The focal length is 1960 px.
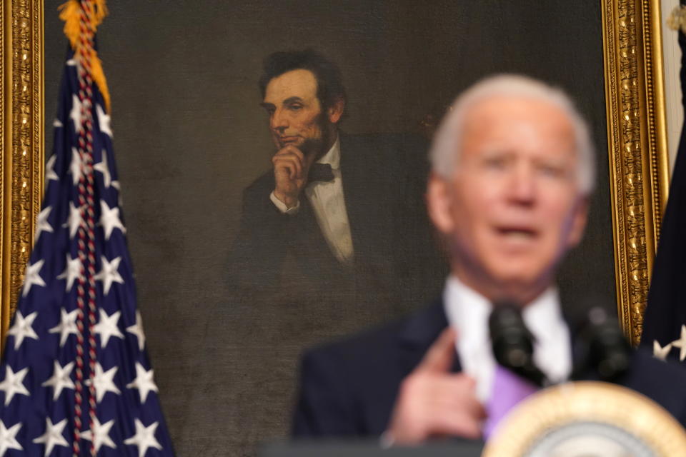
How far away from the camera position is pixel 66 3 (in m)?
12.8

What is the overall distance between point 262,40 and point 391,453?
9.64m

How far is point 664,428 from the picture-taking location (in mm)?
3400

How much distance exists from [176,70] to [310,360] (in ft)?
28.2

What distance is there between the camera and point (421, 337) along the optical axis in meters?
4.27

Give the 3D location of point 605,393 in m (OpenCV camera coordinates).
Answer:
(0.46, 0.29, 3.44)

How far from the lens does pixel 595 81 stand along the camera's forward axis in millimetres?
12781

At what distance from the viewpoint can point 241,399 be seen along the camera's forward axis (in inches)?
472

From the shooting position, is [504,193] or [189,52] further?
[189,52]

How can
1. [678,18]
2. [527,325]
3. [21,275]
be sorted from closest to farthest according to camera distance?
[527,325] → [678,18] → [21,275]

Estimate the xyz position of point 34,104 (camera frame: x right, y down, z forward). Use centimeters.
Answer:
(-198, -80, 1262)

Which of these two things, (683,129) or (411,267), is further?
(411,267)

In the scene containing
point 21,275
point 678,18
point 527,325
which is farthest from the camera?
point 21,275

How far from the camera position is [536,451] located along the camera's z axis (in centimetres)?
338

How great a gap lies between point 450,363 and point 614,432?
674 millimetres

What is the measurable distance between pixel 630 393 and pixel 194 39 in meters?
9.56

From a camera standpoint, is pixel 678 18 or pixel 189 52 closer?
pixel 678 18

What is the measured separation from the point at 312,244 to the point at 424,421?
8657mm

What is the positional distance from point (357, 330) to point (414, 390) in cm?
825

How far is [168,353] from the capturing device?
1199cm

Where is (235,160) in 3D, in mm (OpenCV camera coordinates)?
(-688, -436, 12555)

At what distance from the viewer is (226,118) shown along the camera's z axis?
500 inches

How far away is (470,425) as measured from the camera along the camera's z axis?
366 centimetres
